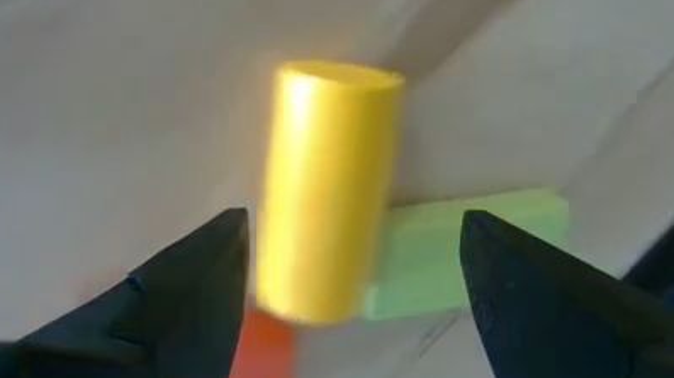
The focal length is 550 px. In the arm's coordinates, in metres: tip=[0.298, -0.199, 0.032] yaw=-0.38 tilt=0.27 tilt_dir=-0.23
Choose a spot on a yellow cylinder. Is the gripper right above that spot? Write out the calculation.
Yellow cylinder: at (326, 192)
Spot straight below the gripper: (335, 198)
Gap right in the picture ≈ -0.002 m
Gap up in the picture ≈ 0.001 m
Picture right, in the arm's axes = (cos(yaw), sin(yaw)) = (cos(-0.38), sin(-0.38)) = (0.929, -0.371)
Picture up, in the arm's axes = (-sin(yaw), cos(yaw)) = (0.371, 0.929)
Move = gap right · picture right + gap up · picture up = -0.002 · (0.929, -0.371) + 0.001 · (0.371, 0.929) = (-0.001, 0.002) m
Target = tip + move = (0.298, -0.199) + (-0.001, 0.002) = (0.297, -0.197) m
Length of the move = √((-0.001)² + 0.002²) = 0.002 m
Lined up (within 0.02 m)? 0.002 < 0.02, so yes
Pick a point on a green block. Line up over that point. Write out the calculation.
Green block: at (425, 263)
Spot straight below the gripper: (335, 198)
Gap right in the picture ≈ 0.032 m
Gap up in the picture ≈ -0.030 m
Picture right, in the arm's axes = (cos(yaw), sin(yaw)) = (cos(-0.38), sin(-0.38)) = (0.929, -0.371)
Picture up, in the arm's axes = (-sin(yaw), cos(yaw)) = (0.371, 0.929)
Move = gap right · picture right + gap up · picture up = 0.032 · (0.929, -0.371) + (-0.030) · (0.371, 0.929) = (0.019, -0.040) m
Target = tip + move = (0.298, -0.199) + (0.019, -0.040) = (0.317, -0.239) m
Length of the move = √(0.019² + (-0.040)²) = 0.044 m
Lined up to begin with (within 0.02 m)? 0.044 ≥ 0.02, so no
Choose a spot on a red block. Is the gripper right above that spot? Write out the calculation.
Red block: at (260, 366)
Spot straight below the gripper: (335, 198)
Gap right in the picture ≈ -0.017 m
Gap up in the picture ≈ -0.056 m
Picture right, in the arm's axes = (cos(yaw), sin(yaw)) = (cos(-0.38), sin(-0.38)) = (0.929, -0.371)
Picture up, in the arm's axes = (-sin(yaw), cos(yaw)) = (0.371, 0.929)
Move = gap right · picture right + gap up · picture up = -0.017 · (0.929, -0.371) + (-0.056) · (0.371, 0.929) = (-0.037, -0.046) m
Target = tip + move = (0.298, -0.199) + (-0.037, -0.046) = (0.261, -0.245) m
Length of the move = √((-0.037)² + (-0.046)²) = 0.059 m
Lined up (within 0.02 m)? 0.059 ≥ 0.02, so no
